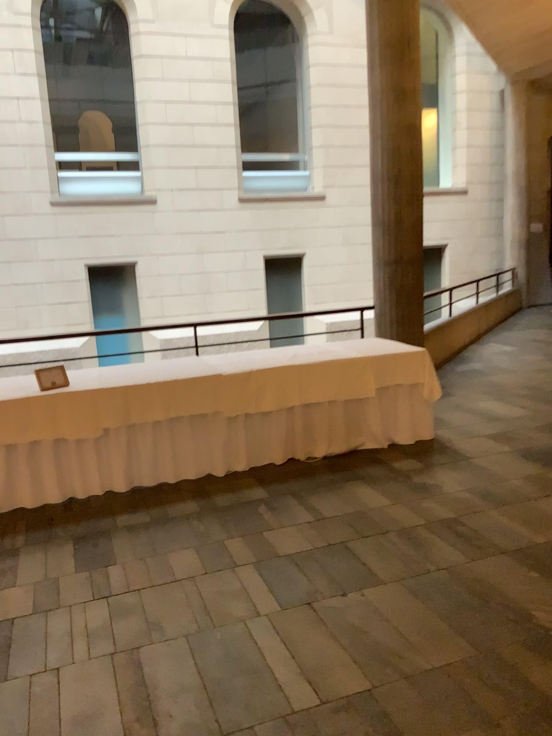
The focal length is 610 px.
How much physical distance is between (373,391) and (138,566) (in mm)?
2303

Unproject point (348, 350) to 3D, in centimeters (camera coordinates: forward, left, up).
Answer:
(482, -57, 7)

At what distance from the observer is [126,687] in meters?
2.25

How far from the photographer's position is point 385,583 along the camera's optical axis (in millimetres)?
2842

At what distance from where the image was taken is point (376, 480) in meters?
4.12

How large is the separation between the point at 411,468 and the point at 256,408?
1.17 metres

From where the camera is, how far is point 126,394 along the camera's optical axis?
13.5 feet

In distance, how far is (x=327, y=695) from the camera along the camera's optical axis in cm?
215

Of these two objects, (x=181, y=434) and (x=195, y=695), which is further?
(x=181, y=434)

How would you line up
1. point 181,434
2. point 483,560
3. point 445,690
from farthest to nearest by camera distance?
1. point 181,434
2. point 483,560
3. point 445,690

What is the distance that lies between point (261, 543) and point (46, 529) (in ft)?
4.39

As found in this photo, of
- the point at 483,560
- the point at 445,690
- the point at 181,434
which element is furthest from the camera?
the point at 181,434

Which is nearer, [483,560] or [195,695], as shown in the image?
[195,695]

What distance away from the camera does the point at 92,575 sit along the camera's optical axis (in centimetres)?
309

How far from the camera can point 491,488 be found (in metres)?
3.86

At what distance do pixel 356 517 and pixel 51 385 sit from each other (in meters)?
2.29

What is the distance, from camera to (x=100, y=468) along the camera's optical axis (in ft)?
13.6

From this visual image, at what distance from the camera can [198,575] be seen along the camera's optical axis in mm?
3023

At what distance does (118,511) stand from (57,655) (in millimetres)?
1405

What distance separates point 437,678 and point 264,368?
2570 mm

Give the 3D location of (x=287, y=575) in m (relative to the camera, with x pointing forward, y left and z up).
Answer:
(2.97, -0.06, -1.04)

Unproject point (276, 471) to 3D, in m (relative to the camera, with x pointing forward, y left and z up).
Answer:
(4.38, -0.01, -0.80)
